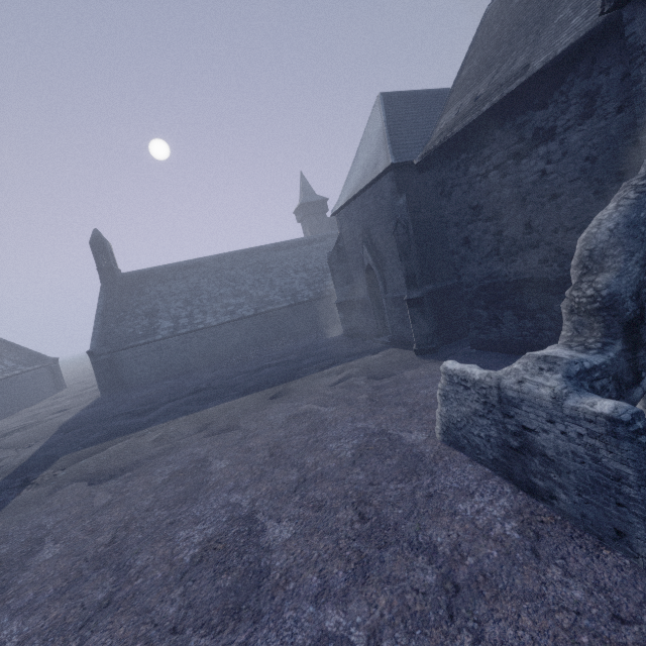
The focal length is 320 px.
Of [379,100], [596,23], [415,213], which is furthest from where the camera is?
[379,100]

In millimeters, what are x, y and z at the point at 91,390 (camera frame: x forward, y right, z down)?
(27062, -19409, 5624)

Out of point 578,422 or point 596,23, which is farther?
point 596,23

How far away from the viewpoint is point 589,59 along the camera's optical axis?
6.56m

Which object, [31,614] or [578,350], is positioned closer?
[578,350]

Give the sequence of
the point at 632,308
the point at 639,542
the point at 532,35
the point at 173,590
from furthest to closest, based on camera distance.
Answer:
the point at 532,35
the point at 173,590
the point at 632,308
the point at 639,542

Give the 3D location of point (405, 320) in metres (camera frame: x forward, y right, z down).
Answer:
(14.46, 3.68, -0.11)

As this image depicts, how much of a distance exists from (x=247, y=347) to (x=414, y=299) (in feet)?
54.7

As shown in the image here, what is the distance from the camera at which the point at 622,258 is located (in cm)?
420

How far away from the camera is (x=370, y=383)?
11.1 metres

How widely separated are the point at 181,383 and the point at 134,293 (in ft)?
38.3

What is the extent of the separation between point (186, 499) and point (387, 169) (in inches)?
510

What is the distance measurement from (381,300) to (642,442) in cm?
1451

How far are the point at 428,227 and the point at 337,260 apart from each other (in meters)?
6.96

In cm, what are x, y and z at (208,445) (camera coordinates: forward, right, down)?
(923, -328, 351)

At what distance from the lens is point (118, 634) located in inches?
159

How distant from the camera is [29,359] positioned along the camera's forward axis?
30359mm

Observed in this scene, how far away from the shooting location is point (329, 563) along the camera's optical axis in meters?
4.29

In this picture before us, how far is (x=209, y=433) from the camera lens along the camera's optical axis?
400 inches

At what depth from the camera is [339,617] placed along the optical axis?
357 centimetres

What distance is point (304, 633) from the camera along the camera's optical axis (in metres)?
3.50

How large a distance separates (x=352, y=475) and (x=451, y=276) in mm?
10632

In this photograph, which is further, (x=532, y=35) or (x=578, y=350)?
(x=532, y=35)
